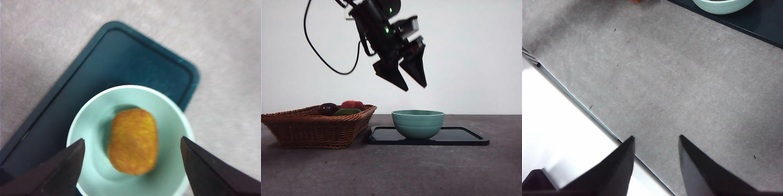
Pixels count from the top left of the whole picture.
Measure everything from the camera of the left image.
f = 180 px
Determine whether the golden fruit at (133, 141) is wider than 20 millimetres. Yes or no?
Yes.
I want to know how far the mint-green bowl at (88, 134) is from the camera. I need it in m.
0.211 metres.
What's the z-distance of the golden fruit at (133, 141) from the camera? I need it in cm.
18.9 centimetres.
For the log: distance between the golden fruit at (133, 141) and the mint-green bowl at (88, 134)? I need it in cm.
5.5 centimetres.
